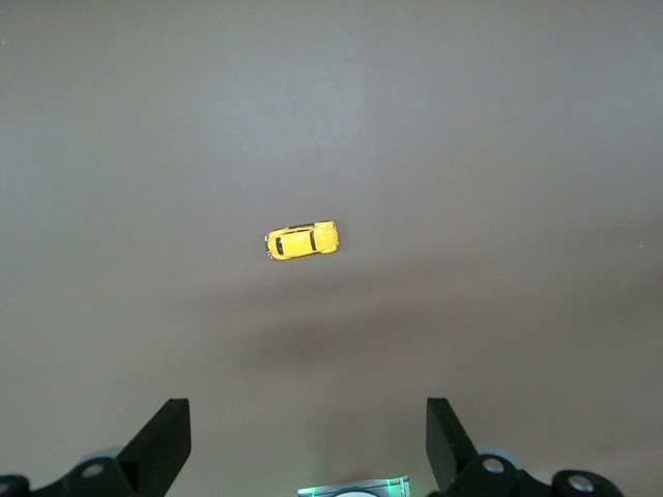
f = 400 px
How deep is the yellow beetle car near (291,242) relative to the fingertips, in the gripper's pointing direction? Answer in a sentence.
The gripper's remaining advance to be level with the yellow beetle car near (291,242) is 42.7 centimetres.
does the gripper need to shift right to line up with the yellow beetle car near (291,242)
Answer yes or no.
No.
